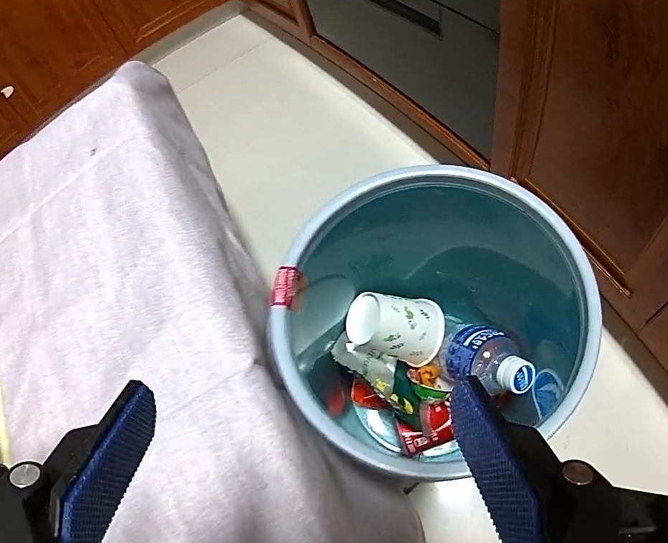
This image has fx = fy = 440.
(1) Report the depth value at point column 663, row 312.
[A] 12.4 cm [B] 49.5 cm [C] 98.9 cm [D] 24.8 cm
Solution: [B]
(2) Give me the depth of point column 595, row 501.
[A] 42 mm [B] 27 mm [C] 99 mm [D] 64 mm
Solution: [D]
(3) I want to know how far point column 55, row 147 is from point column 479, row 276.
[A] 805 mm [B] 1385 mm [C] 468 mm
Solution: [C]
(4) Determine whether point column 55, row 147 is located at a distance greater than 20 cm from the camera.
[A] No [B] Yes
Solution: [B]
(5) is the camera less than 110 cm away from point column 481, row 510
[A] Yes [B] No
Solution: [A]
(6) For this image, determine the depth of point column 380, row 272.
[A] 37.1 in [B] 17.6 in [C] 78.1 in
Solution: [B]
